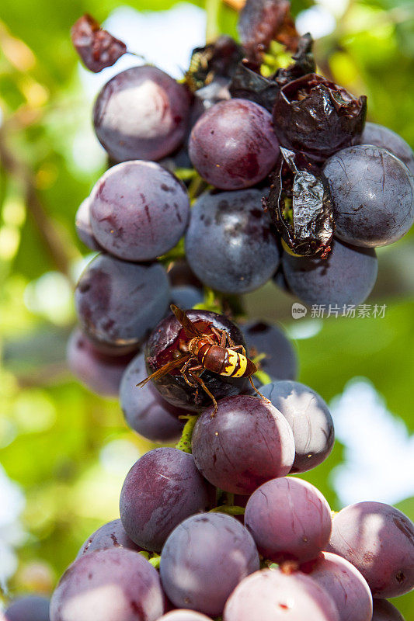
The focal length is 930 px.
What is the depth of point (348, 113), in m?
0.238
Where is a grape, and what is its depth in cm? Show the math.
Position in the image: (175, 379)
Edges: (172, 314), (207, 406)
Size in the image = sqrt((207 - 172)^2 + (406 - 314)^2) = 98 px
Physical size ≈ 2.4 cm
Distance = focal length * physical size / size in the image = 930 * 2.4 / 98 = 22.8 cm
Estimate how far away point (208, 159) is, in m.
0.248
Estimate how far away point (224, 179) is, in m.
0.248
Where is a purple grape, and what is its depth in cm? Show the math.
Position in the image: (161, 496)
Edges: (133, 540), (186, 452)
Size in the image = sqrt((186 - 133)^2 + (540 - 452)^2) = 103 px
Physical size ≈ 2.4 cm
Distance = focal length * physical size / size in the image = 930 * 2.4 / 103 = 21.7 cm
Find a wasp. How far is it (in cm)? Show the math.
Position in the image: (205, 355)
Edges: (177, 348), (256, 369)
Size in the image = sqrt((256 - 177)^2 + (369 - 348)^2) = 82 px
Physical size ≈ 1.9 cm
Distance = focal length * physical size / size in the image = 930 * 1.9 / 82 = 21.5 cm
